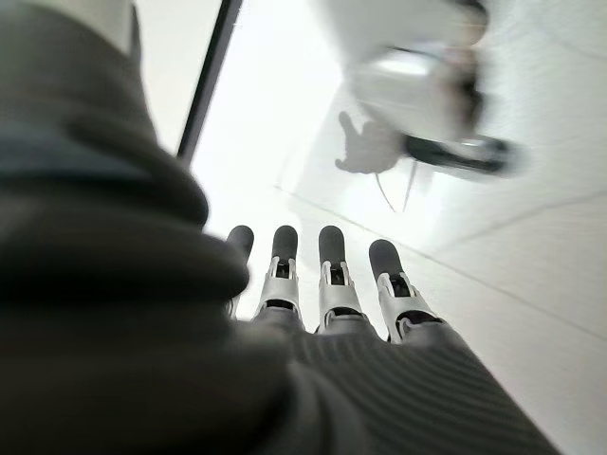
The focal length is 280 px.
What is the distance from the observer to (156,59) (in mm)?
455

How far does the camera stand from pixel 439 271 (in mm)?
539

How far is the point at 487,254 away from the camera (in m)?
0.505

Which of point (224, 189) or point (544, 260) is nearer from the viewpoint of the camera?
point (544, 260)

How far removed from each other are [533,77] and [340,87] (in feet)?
1.033

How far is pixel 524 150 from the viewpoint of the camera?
1.527 ft

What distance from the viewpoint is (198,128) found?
0.643m

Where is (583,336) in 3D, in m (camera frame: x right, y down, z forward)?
(0.507, 0.175, 0.454)

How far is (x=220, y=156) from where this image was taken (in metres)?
0.659

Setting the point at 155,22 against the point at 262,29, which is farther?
the point at 262,29

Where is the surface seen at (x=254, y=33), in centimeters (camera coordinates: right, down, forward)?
(-5.3, -42.0, 59.4)

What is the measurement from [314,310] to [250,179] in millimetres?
332

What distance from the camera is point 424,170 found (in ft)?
1.738

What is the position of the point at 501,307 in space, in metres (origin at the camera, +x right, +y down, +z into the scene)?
(0.398, 0.138, 0.504)

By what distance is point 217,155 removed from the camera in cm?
66.1

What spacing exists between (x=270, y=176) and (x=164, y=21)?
0.325 m

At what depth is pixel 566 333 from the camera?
464 millimetres

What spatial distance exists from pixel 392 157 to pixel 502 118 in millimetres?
181

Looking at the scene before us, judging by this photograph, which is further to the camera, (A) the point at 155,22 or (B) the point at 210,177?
(B) the point at 210,177

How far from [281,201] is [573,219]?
50.8cm

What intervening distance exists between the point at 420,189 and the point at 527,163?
165 millimetres
